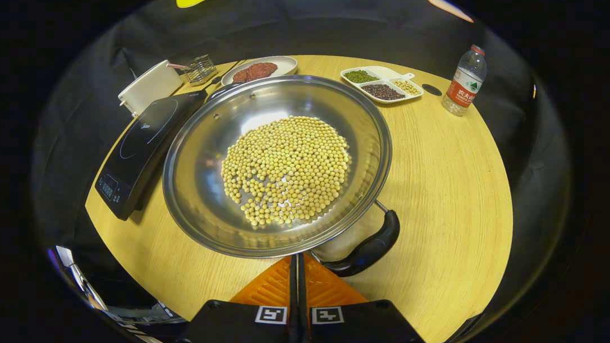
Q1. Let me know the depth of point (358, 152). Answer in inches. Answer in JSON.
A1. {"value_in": 8.2}

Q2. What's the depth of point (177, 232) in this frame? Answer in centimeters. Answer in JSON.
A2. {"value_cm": 20.7}

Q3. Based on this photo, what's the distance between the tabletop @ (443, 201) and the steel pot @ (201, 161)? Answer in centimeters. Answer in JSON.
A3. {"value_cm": 34.0}

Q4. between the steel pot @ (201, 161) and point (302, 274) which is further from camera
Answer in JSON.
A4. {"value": "steel pot @ (201, 161)"}

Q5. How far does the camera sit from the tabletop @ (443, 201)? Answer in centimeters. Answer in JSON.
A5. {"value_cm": 19.1}

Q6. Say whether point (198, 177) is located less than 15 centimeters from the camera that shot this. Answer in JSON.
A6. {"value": false}

